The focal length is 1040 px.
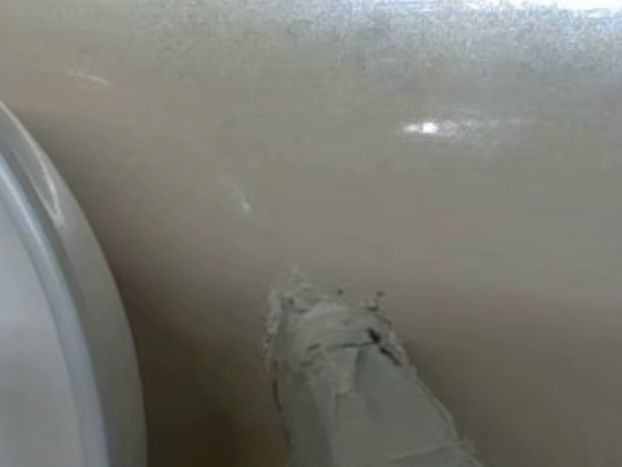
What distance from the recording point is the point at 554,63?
5.45 inches

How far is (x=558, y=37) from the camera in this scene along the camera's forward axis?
138 millimetres

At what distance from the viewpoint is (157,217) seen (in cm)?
14.6

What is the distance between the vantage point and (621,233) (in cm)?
13.9

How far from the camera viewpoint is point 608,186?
5.47 inches
